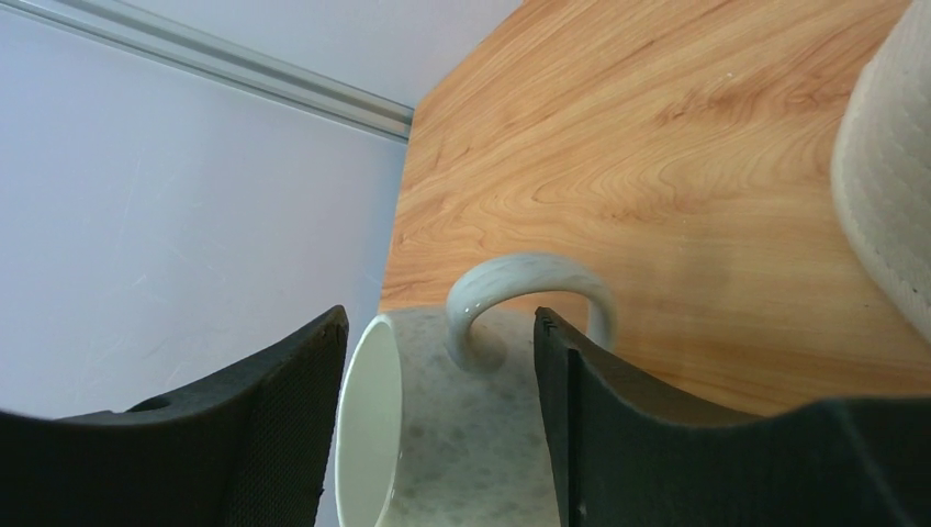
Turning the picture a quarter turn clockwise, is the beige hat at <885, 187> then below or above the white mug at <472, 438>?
Below.

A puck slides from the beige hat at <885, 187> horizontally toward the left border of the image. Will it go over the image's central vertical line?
Yes.

